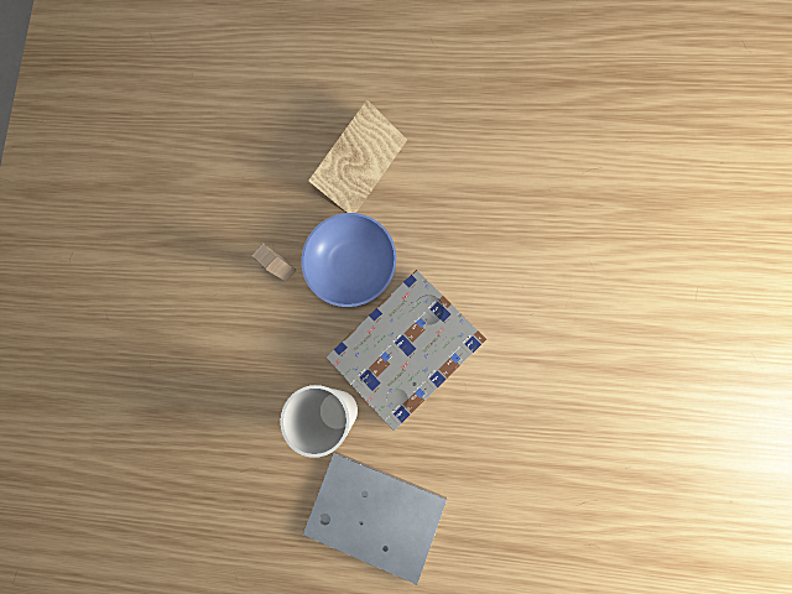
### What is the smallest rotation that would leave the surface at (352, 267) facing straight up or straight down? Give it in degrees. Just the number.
0

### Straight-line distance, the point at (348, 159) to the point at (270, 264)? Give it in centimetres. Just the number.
17

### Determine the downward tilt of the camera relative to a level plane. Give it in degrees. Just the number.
80

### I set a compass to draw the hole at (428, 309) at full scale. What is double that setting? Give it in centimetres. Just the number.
3

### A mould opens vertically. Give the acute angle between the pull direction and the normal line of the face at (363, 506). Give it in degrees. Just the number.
0

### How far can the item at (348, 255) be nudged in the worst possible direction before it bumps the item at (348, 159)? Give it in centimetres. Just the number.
2

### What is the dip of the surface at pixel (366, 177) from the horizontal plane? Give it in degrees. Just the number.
38

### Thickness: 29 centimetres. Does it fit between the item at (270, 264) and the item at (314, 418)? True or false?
False.

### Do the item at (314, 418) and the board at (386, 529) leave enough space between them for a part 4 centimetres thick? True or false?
False.

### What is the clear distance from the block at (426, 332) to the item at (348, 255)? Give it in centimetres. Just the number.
1

